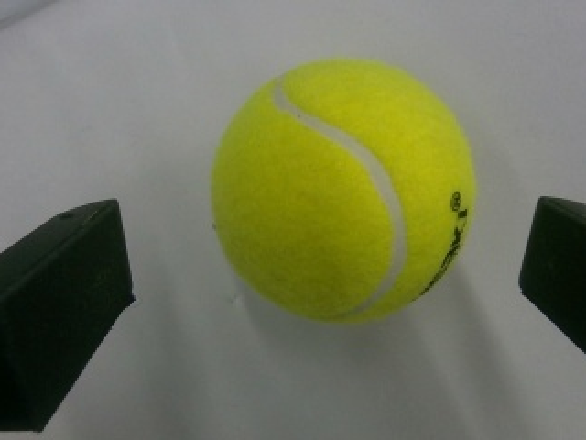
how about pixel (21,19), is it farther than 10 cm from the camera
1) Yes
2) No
1

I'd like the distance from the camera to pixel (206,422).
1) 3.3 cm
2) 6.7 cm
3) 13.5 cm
3

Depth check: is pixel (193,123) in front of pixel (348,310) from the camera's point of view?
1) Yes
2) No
2

